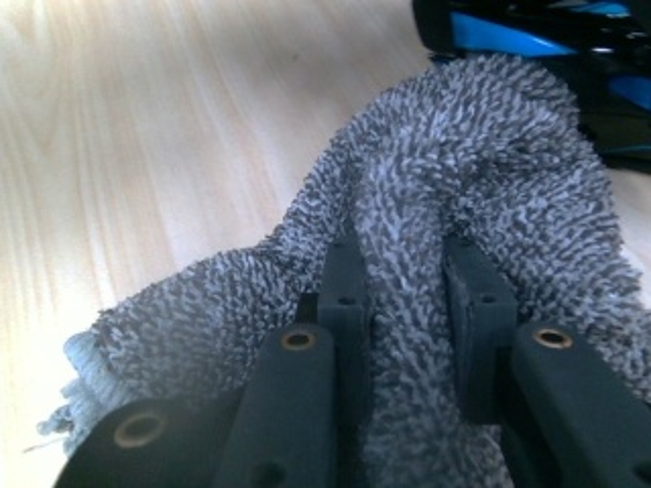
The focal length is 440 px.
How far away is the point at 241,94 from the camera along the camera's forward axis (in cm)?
16.6

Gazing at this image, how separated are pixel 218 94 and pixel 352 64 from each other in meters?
0.052

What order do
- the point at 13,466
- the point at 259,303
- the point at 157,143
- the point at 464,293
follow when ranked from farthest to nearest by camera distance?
the point at 157,143, the point at 13,466, the point at 259,303, the point at 464,293

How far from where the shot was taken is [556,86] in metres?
0.098

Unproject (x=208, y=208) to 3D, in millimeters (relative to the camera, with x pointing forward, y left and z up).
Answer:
(152, 39, 12)

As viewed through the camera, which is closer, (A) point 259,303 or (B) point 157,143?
(A) point 259,303

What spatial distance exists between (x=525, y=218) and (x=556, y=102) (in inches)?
1.09

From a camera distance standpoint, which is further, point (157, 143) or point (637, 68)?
point (157, 143)

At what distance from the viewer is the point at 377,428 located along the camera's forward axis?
0.072 m

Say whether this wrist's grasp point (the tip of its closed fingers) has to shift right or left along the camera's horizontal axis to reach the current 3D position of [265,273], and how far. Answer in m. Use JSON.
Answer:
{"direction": "left", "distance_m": 0.030}

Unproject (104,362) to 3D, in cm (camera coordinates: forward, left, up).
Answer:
(9.0, 4.3, -2.3)

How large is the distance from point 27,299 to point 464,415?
156 millimetres

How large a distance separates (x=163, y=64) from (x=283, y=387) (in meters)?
0.166

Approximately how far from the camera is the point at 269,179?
149 mm

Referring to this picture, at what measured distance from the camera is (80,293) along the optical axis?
156mm

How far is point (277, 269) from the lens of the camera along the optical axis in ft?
0.316

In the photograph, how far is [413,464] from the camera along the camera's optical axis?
0.226 ft

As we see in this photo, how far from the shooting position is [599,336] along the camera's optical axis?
0.248ft

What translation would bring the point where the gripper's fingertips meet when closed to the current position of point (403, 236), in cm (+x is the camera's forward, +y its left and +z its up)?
(-2.9, 0.3, 0.8)

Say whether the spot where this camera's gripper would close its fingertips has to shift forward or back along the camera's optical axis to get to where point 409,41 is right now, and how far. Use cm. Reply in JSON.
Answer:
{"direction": "forward", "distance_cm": 4.0}

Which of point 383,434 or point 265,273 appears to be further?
point 265,273

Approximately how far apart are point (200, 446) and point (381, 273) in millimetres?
41

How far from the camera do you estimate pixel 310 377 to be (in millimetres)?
59

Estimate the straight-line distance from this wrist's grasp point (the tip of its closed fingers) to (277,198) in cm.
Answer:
5.2

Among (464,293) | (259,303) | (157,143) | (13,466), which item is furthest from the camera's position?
(157,143)

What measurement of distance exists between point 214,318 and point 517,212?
0.063m

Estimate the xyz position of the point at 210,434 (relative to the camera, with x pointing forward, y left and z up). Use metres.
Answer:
(0.058, 0.015, -0.025)
